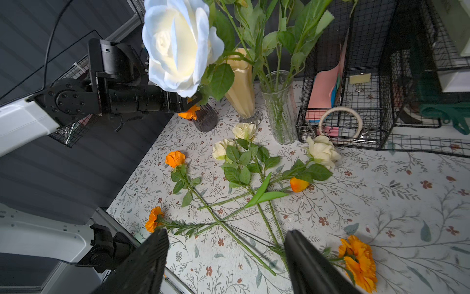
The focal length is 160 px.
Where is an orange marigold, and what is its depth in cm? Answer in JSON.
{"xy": [356, 251], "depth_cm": 29.7}
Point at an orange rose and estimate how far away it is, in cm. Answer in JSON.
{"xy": [175, 158], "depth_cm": 61.0}
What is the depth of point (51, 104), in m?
0.26
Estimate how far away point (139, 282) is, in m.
0.07
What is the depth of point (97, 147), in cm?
67.8
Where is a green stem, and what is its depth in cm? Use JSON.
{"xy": [191, 189], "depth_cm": 54.9}
